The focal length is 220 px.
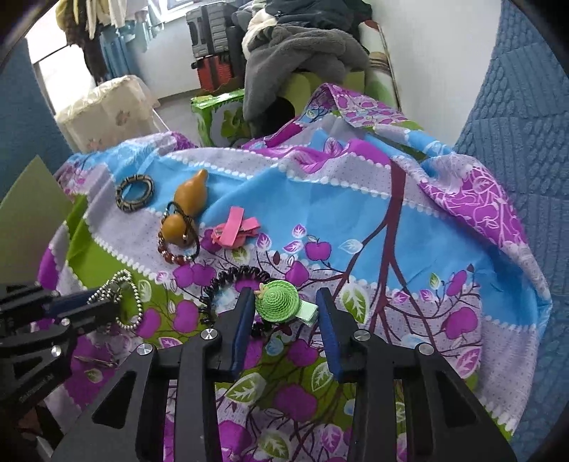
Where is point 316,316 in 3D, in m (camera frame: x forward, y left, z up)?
(0.108, -0.018, -0.042)

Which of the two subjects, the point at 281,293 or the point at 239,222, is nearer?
the point at 281,293

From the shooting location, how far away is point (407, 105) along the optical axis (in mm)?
416

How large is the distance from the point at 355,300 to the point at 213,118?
2.127ft

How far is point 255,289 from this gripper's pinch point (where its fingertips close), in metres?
0.02

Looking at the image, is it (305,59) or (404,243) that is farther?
(305,59)

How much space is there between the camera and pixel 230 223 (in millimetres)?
159

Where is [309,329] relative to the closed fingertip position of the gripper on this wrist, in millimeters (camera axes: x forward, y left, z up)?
(-3, -16, -21)

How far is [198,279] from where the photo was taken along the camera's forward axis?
0.14 m

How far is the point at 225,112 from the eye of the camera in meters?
0.58

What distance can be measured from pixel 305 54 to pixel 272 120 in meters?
0.21

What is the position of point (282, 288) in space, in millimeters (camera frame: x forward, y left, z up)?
(115, 0, -28)

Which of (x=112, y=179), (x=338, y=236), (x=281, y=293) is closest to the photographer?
(x=281, y=293)

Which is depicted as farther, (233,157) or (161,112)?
(161,112)

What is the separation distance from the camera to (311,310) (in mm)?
106

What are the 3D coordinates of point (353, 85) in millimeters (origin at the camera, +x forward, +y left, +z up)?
(410, -169, 365)

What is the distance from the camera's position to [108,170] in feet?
0.78

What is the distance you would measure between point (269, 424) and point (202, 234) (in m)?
0.14

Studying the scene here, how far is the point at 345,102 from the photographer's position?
1.147ft

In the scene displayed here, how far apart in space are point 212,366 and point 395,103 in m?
0.65

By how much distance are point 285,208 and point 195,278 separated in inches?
3.59

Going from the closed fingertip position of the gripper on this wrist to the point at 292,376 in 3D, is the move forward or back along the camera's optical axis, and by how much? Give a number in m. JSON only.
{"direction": "back", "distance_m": 0.020}

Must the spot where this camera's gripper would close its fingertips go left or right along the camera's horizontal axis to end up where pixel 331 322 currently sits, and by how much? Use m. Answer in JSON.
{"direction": "right", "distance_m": 0.019}

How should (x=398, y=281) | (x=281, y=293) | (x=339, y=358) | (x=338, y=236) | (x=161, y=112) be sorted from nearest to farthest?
(x=339, y=358) → (x=281, y=293) → (x=398, y=281) → (x=338, y=236) → (x=161, y=112)

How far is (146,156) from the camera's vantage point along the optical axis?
0.24 m

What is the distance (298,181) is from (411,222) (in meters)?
0.10

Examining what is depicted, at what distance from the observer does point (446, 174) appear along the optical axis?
0.501ft
